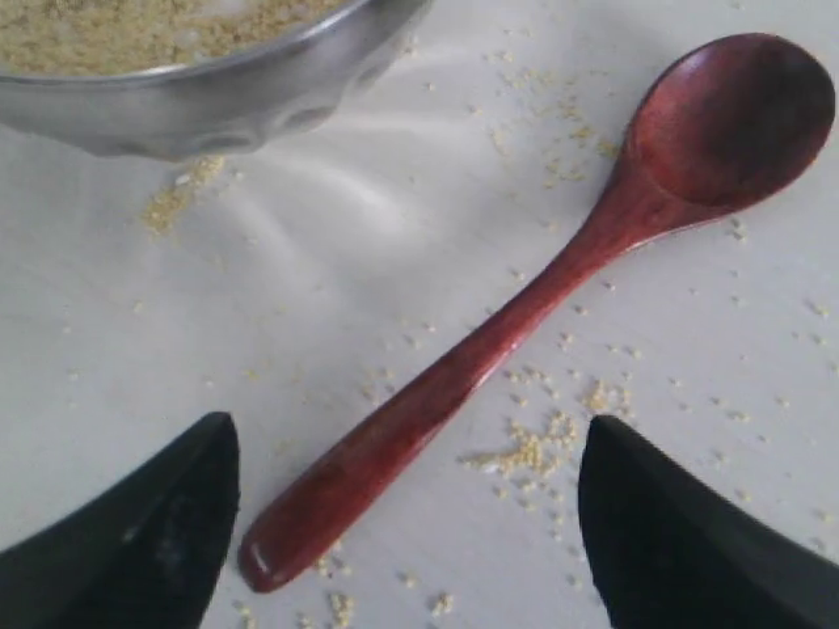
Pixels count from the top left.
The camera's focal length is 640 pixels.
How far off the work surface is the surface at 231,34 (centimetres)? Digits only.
4.5

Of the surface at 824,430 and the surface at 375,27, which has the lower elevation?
surface at 824,430

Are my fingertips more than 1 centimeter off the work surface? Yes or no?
Yes.

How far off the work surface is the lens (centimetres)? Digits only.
15.5

